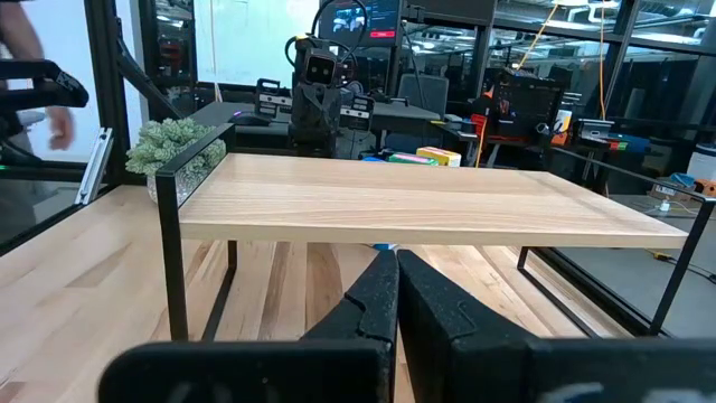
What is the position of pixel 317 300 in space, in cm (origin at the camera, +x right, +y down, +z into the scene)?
(-5.3, 11.1, 41.2)

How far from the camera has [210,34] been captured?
3100 mm

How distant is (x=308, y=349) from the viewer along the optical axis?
35 mm

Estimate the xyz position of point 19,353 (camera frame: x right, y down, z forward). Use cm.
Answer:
(-28.7, 12.5, 30.0)

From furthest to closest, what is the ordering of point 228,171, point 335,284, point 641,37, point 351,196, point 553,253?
point 641,37, point 553,253, point 335,284, point 228,171, point 351,196

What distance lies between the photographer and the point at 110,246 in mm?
478

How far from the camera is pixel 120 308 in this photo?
365 millimetres

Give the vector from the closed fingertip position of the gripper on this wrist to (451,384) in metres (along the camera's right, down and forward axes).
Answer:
(0.004, 0.011, -0.051)

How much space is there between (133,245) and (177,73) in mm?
3399

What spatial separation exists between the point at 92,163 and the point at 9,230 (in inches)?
6.93

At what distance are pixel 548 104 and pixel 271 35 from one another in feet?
7.71

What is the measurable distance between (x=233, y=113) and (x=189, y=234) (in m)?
1.02

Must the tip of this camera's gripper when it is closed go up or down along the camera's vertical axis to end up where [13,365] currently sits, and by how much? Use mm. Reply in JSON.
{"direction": "down", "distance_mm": 112}

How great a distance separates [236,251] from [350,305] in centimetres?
44.8

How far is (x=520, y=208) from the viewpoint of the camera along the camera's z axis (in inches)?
12.55

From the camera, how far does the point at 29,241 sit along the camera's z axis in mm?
471

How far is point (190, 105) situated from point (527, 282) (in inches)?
137.39

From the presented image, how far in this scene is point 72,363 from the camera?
0.29m

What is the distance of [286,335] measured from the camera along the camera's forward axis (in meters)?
0.35

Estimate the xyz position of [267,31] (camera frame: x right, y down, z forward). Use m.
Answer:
(-0.827, -1.472, 3.106)

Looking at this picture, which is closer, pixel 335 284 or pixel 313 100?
pixel 335 284

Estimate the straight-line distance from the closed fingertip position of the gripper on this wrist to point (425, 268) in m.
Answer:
0.02

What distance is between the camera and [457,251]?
57.2 centimetres

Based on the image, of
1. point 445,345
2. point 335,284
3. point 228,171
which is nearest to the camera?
point 445,345

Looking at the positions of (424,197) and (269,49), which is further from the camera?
(269,49)

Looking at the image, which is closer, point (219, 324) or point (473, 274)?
point (219, 324)

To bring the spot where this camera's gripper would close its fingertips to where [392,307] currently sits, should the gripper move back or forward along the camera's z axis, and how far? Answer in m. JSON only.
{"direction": "back", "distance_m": 0.040}
